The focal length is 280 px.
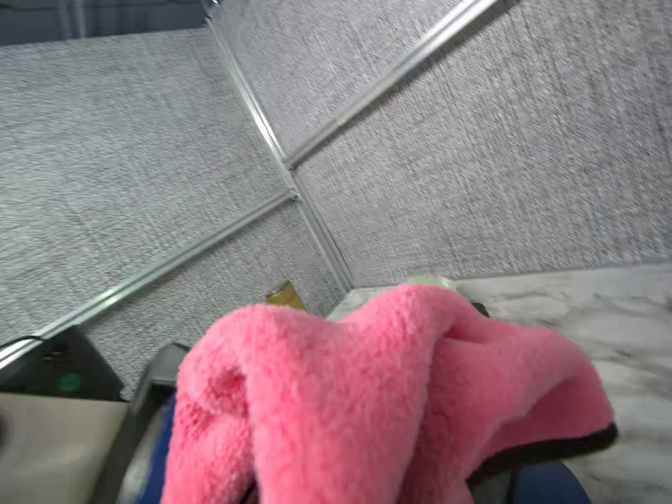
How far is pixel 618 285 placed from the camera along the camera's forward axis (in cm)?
45.6

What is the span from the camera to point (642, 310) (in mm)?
404

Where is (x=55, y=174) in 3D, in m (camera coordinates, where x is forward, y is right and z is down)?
(0.579, -0.607, -0.156)

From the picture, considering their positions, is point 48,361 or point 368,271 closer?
point 48,361

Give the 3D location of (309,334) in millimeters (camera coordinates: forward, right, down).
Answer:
(60, -6, 16)

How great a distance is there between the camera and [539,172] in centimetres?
52.5

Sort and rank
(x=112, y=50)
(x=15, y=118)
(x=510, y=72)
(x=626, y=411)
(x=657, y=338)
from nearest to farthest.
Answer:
(x=626, y=411) < (x=657, y=338) < (x=510, y=72) < (x=15, y=118) < (x=112, y=50)

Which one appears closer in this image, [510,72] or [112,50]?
[510,72]

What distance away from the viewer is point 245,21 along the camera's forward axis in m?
0.779

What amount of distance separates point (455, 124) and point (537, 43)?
0.537ft

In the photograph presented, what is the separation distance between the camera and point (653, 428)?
29.9 cm

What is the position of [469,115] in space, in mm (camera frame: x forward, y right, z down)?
(554, 259, -248)

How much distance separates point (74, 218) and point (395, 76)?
74.7 centimetres

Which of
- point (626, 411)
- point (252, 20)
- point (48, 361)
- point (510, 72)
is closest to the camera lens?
point (48, 361)

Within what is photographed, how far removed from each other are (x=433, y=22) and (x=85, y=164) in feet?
2.561

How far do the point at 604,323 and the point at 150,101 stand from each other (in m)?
1.025

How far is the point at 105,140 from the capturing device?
0.641 m

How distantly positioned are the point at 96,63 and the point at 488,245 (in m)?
1.010

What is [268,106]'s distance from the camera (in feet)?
2.876

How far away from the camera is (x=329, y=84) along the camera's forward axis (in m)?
0.700

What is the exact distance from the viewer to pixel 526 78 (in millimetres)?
473

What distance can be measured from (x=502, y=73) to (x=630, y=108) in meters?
0.182

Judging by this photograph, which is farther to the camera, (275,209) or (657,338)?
(275,209)
